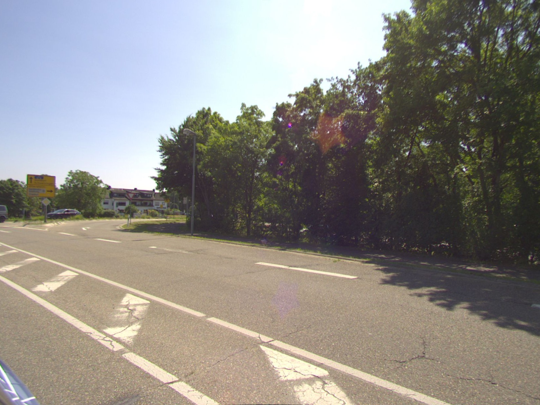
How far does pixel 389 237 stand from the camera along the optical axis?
1515 cm

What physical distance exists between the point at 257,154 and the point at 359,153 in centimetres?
943

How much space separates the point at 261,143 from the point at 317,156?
28.1 feet

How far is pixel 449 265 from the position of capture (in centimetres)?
1050

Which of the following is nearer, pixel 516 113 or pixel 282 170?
pixel 516 113

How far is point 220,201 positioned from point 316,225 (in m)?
11.9

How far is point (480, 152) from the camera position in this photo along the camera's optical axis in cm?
1380

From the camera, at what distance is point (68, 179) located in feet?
246

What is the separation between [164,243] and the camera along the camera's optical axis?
14620 millimetres

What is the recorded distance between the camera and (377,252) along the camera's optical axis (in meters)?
14.6

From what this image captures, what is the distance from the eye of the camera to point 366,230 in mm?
15962

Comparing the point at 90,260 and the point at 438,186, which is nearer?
the point at 90,260

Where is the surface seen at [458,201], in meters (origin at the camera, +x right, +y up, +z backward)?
(7.06, 0.03, -12.62)

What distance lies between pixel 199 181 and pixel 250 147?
1027 centimetres

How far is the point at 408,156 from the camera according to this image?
1619 centimetres

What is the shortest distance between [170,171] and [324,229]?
21858 mm

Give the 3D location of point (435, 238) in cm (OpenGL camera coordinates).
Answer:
(650, -135, -1324)

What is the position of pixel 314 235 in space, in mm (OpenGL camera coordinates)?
(2493, -1782, -18751)

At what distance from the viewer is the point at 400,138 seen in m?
12.3

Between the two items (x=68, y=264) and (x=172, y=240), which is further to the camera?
(x=172, y=240)

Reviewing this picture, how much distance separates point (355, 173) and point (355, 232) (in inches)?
123

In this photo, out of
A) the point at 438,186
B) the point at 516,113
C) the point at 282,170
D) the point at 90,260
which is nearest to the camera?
the point at 90,260

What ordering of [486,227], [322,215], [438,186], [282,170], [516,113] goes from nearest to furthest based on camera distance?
[516,113] < [486,227] < [438,186] < [322,215] < [282,170]
